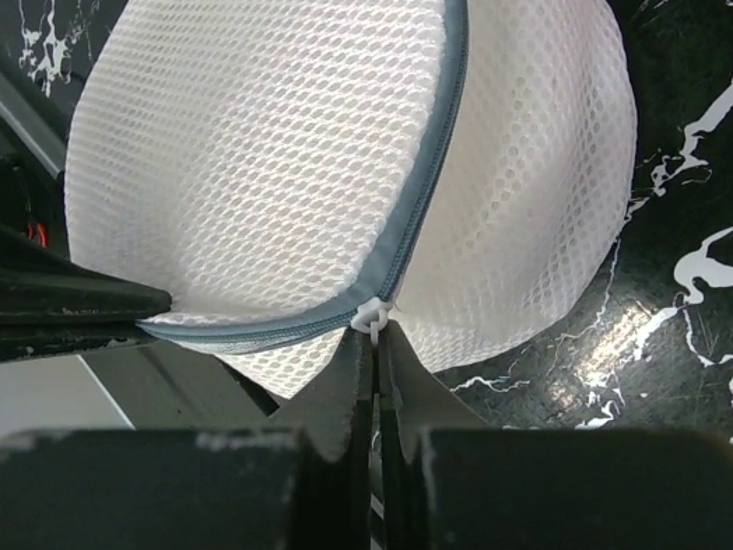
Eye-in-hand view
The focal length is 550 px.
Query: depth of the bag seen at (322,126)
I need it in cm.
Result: 15.1cm or so.
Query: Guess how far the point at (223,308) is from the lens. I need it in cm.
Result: Close to 15.5cm.
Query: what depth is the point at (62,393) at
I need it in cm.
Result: It's roughly 49.4cm from the lens.
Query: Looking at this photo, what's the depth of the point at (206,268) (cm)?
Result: The point at (206,268) sits about 16.0cm away.
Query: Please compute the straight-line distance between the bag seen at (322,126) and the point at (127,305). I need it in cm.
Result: It comes to 7.1cm.
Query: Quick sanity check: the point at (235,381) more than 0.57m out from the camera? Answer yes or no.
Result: no
